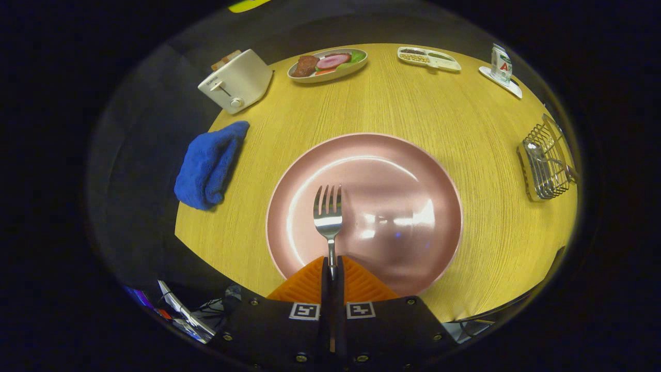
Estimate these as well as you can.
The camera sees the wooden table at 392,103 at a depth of 22.0 cm.
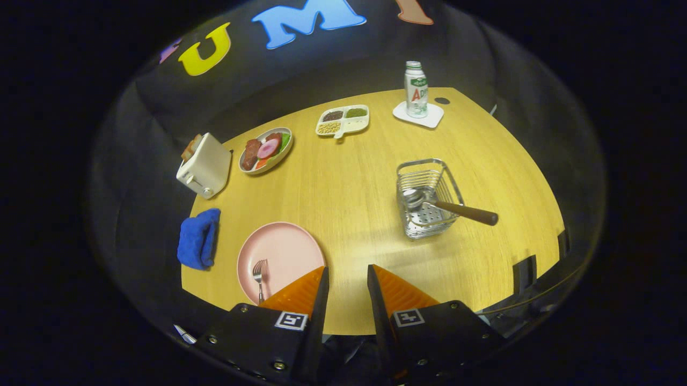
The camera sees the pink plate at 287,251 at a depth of 29.9 cm.
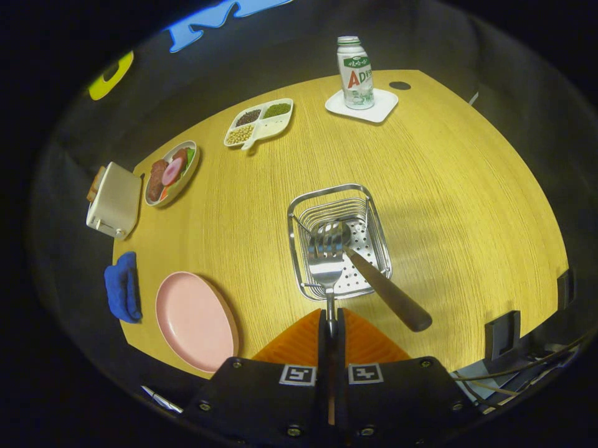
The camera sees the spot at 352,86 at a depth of 28.1 cm.
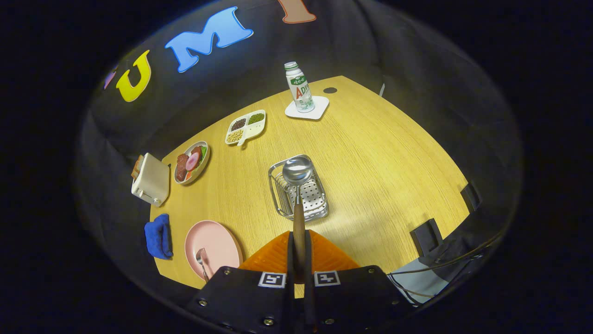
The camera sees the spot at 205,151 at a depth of 47.3 cm.
